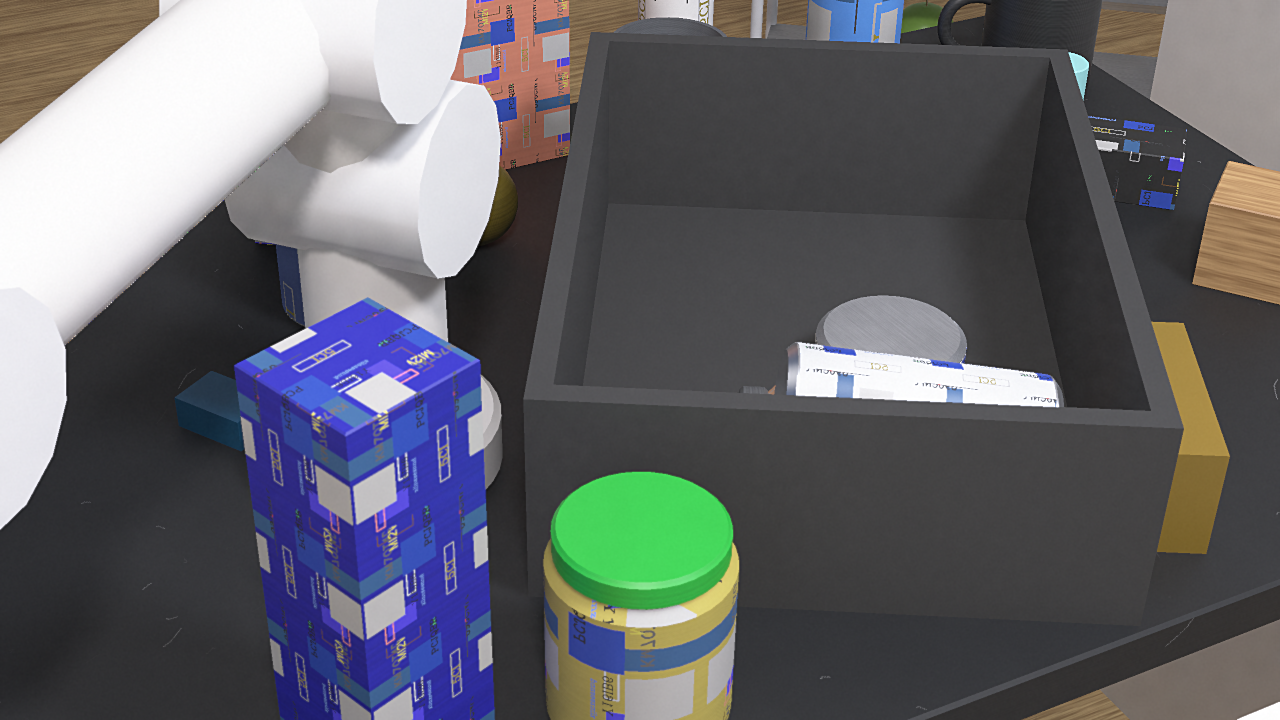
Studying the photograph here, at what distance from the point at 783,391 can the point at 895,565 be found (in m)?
0.100

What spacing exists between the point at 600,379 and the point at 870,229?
0.803 feet

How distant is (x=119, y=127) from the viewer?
72.4cm

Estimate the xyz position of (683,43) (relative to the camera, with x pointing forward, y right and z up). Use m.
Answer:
(1.178, 0.027, 0.198)

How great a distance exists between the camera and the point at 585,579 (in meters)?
0.782

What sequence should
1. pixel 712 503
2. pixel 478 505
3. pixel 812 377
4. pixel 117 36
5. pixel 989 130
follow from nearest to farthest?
pixel 478 505 < pixel 712 503 < pixel 812 377 < pixel 989 130 < pixel 117 36

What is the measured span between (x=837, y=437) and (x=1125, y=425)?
0.426 feet

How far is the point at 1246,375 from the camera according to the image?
1.096 m

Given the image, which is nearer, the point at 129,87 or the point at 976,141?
the point at 129,87

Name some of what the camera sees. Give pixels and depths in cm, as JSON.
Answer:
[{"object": "jar", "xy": [640, 602], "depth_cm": 77.9}]

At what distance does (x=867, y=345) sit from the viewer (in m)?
1.048

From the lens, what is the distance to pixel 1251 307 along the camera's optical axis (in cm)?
115.7

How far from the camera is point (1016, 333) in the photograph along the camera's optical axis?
1.124 meters

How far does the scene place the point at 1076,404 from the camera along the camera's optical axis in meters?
1.036

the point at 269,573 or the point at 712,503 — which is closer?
the point at 269,573

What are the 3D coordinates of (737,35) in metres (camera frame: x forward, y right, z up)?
(3.291, 0.171, 0.568)

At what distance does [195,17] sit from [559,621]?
0.965 ft

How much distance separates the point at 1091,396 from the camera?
99.6cm
